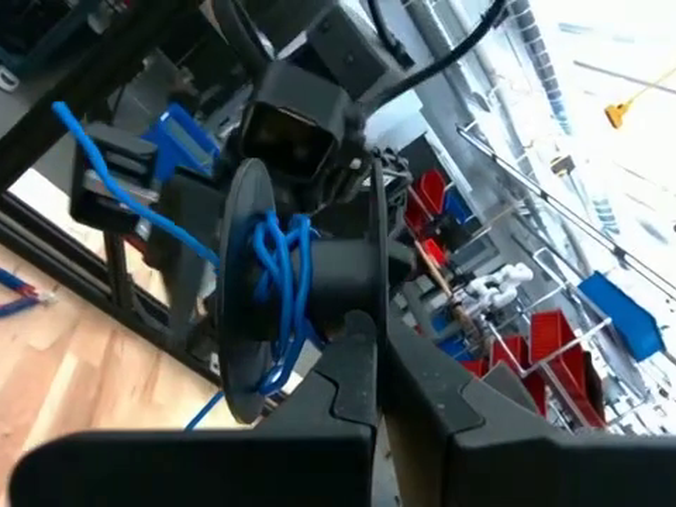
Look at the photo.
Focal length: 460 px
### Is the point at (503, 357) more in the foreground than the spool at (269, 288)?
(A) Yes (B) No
B

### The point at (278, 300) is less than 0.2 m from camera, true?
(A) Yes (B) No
A

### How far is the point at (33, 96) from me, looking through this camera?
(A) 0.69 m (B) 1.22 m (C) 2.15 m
C

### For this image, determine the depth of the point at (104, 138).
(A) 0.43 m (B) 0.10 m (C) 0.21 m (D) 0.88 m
C

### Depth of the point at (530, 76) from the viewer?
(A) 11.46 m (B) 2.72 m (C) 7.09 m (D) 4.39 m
D

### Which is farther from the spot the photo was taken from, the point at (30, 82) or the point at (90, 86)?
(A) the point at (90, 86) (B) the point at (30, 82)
B

